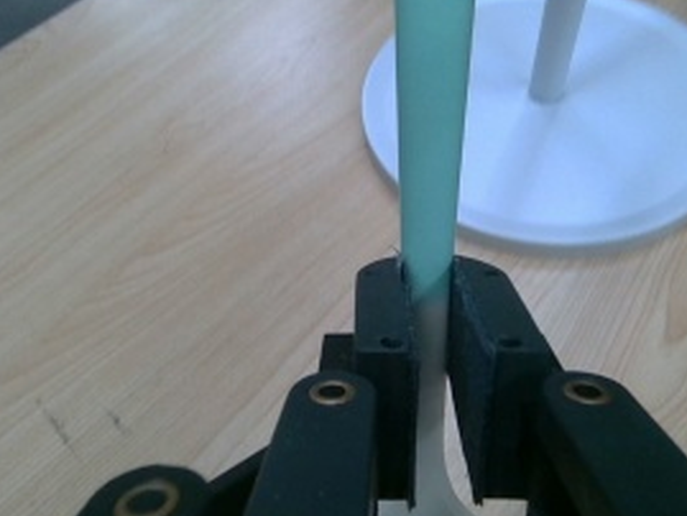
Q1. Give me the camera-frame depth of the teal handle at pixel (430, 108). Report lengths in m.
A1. 0.082 m

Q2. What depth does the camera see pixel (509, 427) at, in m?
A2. 0.077 m

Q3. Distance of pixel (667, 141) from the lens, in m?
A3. 0.283 m

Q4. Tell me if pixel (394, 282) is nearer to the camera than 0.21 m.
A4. yes

